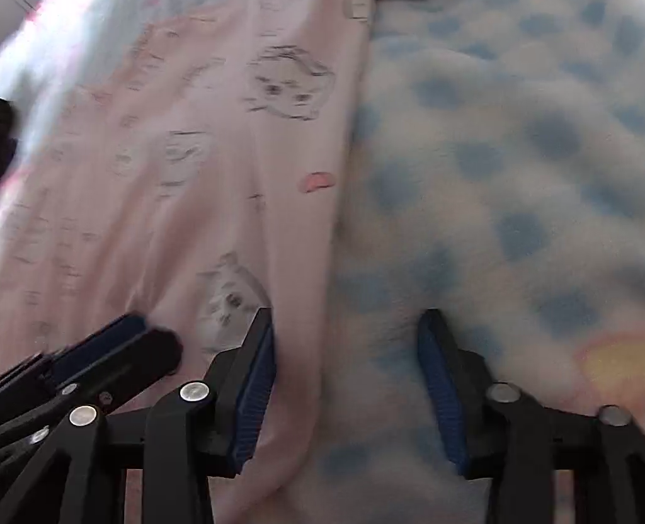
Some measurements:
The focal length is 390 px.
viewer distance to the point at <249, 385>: 0.095 meters
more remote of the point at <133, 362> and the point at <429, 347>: the point at <133, 362>
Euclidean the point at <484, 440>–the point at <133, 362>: 0.142 meters
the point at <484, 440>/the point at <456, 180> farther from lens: the point at <456, 180>
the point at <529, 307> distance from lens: 0.110 meters
